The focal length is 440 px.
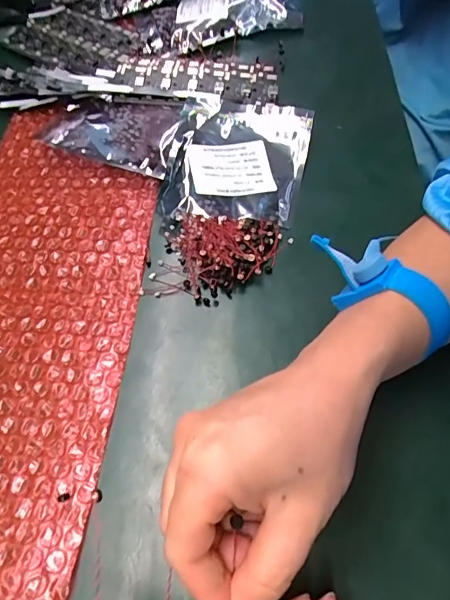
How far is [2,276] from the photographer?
0.30m

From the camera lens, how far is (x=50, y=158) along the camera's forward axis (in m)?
0.35

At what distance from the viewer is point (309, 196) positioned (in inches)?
12.60

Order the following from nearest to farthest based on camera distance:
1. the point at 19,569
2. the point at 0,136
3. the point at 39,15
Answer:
the point at 19,569
the point at 0,136
the point at 39,15

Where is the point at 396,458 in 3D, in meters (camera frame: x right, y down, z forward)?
(0.086, 0.079, 0.220)

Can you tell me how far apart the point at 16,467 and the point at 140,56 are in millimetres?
360

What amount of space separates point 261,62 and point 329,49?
0.06 meters

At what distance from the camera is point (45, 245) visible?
0.999 feet

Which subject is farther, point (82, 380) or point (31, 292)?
point (31, 292)

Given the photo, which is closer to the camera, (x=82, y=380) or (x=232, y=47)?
(x=82, y=380)

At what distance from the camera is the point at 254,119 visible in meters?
0.34

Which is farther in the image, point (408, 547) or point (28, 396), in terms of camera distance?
point (28, 396)

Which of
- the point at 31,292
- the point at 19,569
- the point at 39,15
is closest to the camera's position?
the point at 19,569

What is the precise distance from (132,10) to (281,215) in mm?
301

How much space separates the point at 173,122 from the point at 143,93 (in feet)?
0.16

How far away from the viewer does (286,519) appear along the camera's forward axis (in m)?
0.15

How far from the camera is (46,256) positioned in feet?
0.99

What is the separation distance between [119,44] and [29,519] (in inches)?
15.98

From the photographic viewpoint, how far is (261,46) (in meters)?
0.42

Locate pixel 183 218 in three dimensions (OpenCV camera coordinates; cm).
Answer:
(-2.9, -5.6, 30.1)

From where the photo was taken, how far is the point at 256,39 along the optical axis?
1.420ft

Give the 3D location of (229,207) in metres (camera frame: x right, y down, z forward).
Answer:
(0.003, -0.065, 0.310)

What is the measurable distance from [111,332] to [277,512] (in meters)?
0.16
